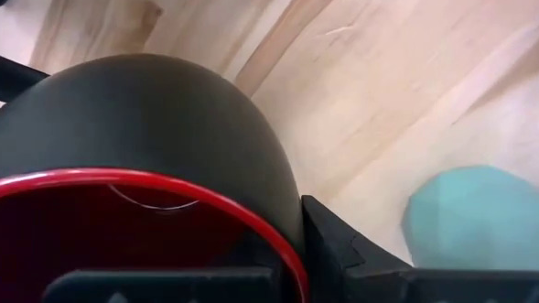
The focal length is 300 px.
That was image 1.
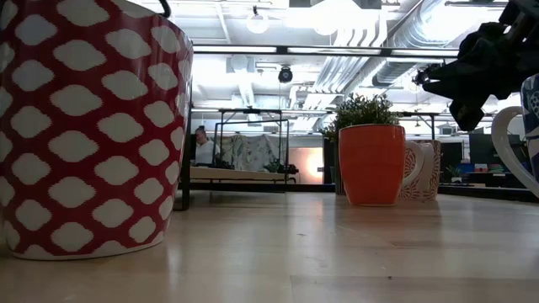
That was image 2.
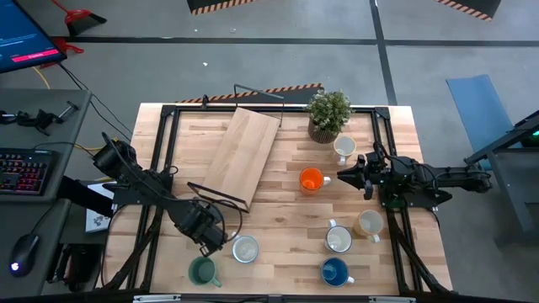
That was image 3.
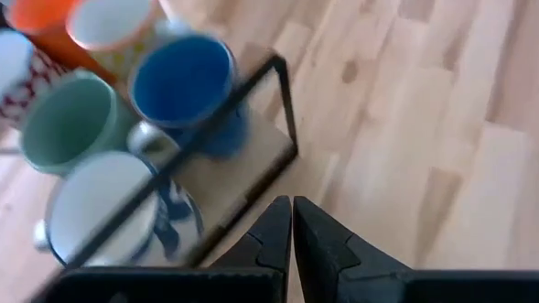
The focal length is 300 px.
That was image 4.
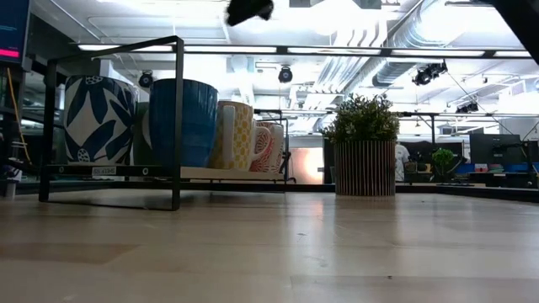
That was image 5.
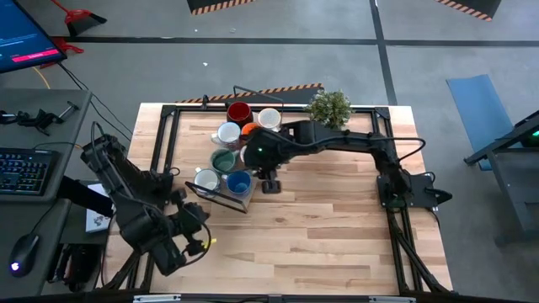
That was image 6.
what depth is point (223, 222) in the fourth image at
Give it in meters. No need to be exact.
Depth: 0.29 meters.
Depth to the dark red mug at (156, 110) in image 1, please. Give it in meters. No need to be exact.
That's 0.07 meters.
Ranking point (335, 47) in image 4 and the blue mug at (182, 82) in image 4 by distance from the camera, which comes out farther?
Looks like point (335, 47) in image 4.
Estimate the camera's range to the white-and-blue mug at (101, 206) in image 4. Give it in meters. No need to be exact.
About 0.20 meters from the camera.
